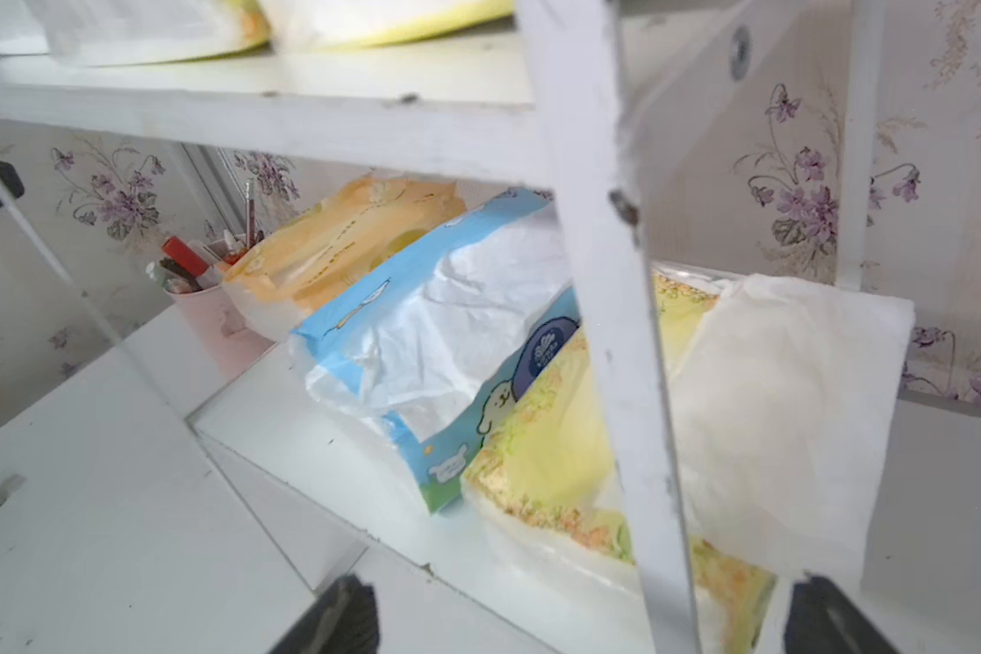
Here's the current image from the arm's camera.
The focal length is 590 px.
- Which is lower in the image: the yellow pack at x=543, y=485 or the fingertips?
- In the image, the fingertips appear lower than the yellow pack at x=543, y=485.
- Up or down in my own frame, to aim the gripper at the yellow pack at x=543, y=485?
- It's down in the gripper's frame.
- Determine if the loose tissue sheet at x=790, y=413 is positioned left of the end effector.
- no
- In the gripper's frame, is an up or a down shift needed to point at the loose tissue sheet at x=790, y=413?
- The gripper should go down.
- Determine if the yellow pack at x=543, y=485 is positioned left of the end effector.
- yes
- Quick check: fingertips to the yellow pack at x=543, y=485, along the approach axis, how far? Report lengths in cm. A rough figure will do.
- 8 cm or so.
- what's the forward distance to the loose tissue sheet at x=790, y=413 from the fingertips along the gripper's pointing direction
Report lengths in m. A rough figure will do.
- Looks like 0.09 m.
